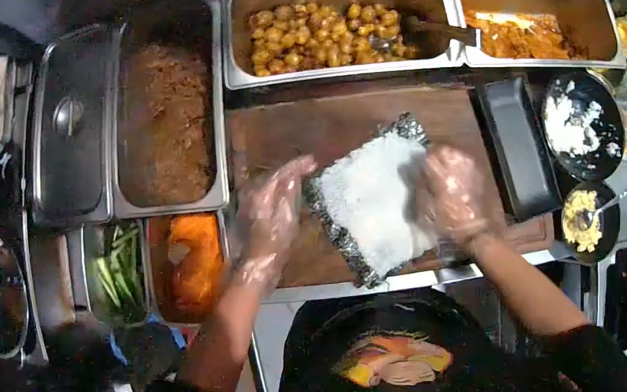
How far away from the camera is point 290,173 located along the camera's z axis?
426mm

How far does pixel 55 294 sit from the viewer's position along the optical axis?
521 millimetres

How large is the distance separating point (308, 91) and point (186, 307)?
1.323ft

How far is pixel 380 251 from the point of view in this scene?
544 millimetres

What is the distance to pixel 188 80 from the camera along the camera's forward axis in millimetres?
553

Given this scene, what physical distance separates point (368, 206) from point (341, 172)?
6.4cm

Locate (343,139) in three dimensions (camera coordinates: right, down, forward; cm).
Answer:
(4.5, -8.4, 55.6)

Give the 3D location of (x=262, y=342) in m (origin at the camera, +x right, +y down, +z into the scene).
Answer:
(-0.168, 0.482, 1.160)

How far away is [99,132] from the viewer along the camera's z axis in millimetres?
473

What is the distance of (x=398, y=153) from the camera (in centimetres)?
55.3

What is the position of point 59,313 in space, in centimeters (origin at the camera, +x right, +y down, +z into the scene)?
(-45.5, 21.6, 53.3)

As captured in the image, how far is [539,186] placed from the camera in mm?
517

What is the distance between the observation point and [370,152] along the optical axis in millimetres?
554

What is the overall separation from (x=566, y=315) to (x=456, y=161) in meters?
0.252

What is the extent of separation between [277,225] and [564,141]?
51.5cm

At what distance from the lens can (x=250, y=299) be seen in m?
0.417
